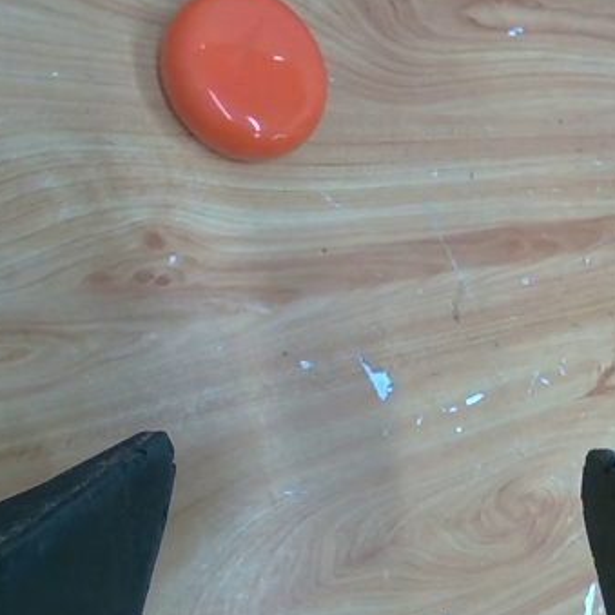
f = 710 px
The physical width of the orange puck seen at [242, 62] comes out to 47 millimeters.
